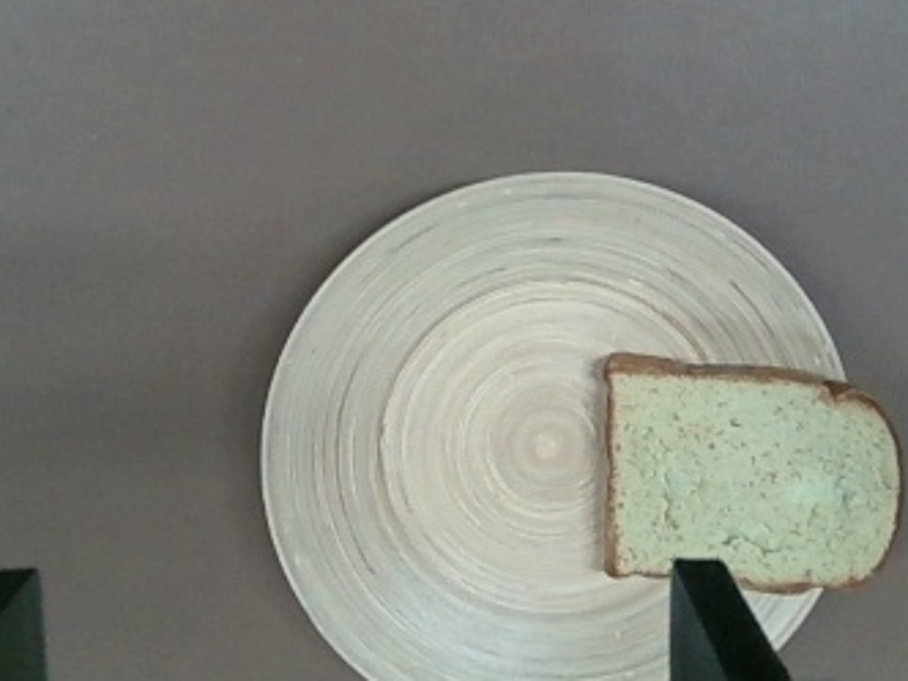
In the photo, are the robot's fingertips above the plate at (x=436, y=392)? no
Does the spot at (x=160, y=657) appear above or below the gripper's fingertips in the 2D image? below
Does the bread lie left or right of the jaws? right
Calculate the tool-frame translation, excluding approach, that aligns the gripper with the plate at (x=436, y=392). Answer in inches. right by 0.5 inches, down by 3.3 inches
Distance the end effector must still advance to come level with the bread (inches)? around 13.8 inches
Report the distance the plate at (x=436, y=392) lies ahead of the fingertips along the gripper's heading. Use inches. around 15.5 inches
